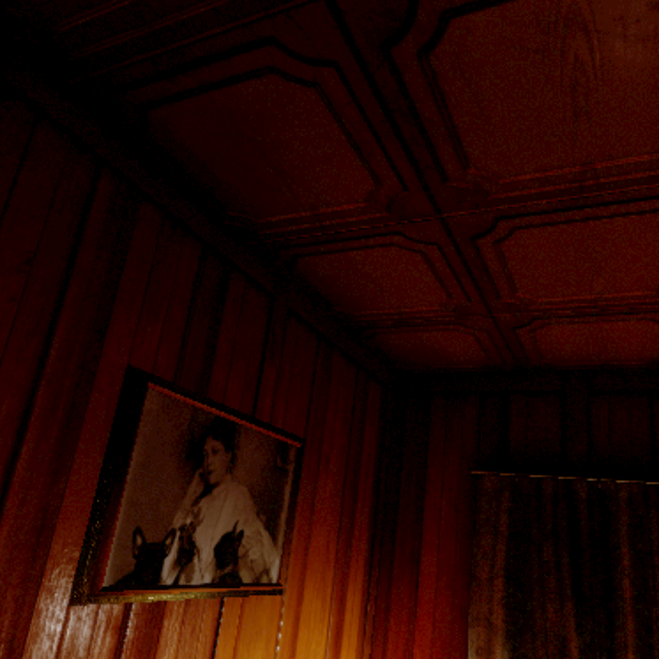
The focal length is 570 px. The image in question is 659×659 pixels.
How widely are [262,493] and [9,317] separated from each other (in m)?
1.18

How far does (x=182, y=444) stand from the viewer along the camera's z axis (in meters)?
1.80

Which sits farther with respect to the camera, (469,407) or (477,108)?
(469,407)

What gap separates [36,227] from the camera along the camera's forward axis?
1.42m

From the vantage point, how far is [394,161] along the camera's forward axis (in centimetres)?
163

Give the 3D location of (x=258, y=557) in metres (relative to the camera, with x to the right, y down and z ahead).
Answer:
(-0.27, 0.88, 2.13)

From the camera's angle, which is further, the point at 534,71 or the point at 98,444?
the point at 98,444

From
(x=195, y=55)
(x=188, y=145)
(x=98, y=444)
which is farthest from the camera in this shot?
(x=188, y=145)

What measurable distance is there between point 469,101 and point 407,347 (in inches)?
71.1

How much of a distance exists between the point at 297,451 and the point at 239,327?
2.10ft

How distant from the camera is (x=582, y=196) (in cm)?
166

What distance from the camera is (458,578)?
296 centimetres

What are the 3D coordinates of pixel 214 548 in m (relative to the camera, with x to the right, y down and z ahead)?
(-0.39, 0.75, 1.91)

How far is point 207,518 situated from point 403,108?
1405 millimetres

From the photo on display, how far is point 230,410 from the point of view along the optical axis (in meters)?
2.04

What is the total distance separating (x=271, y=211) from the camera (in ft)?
6.42

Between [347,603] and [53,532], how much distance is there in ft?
6.02

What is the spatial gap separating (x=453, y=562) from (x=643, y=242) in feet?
6.47

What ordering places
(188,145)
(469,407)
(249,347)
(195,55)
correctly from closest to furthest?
(195,55) < (188,145) < (249,347) < (469,407)

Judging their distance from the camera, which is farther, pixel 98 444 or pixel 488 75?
pixel 98 444

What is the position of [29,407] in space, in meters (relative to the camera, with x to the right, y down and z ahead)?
(-0.72, 0.19, 1.36)

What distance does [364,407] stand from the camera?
3.12 metres

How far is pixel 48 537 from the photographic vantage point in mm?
1383
